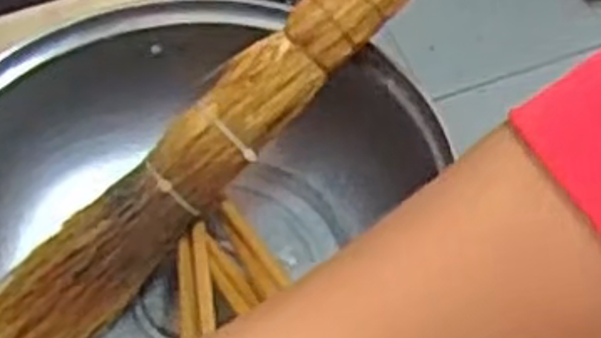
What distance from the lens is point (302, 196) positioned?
0.616 metres

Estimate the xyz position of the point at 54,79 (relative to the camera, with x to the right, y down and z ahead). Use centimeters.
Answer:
(-13.5, -4.9, 61.0)

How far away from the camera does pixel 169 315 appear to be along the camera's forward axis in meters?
0.574

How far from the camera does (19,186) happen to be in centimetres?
62.5

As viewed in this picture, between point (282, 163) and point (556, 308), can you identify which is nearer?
point (556, 308)

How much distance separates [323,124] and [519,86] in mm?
999

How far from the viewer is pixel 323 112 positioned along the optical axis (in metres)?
0.596

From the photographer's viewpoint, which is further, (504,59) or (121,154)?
(504,59)

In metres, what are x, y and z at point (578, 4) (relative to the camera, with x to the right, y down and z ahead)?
(0.408, -0.242, 1.615)

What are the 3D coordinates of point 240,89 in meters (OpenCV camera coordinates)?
(-0.030, -0.039, 0.548)

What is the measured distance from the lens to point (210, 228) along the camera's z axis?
22.69 inches

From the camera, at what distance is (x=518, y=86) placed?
1546mm

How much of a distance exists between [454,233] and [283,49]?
27.1 cm

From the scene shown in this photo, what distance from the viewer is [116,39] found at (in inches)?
23.63

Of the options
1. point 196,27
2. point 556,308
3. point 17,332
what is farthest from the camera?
point 196,27

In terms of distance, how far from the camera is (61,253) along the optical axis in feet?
1.755

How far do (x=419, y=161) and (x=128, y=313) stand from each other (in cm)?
17.6

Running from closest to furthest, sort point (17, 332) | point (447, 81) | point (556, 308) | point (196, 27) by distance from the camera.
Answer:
point (556, 308), point (17, 332), point (196, 27), point (447, 81)

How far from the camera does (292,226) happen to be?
598 millimetres

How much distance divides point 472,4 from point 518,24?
0.071m

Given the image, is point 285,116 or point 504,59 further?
point 504,59

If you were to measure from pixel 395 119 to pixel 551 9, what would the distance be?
1076mm
